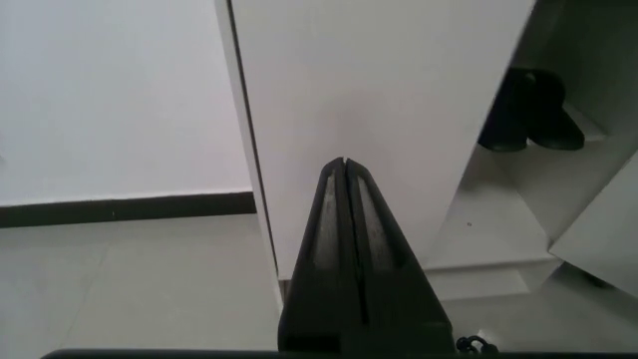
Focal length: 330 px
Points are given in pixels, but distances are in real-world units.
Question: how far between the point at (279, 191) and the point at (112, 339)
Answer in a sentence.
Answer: I get 18 in.

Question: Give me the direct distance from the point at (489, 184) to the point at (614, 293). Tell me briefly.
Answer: Just about 12 in.

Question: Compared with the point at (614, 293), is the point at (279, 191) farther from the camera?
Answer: No

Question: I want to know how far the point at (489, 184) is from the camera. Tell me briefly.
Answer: 24 in, roughly.

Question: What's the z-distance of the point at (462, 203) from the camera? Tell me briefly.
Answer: About 23 in from the camera.

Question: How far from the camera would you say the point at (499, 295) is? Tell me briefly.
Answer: Roughly 23 in.

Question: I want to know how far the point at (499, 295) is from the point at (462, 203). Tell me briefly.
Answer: roughly 7 in

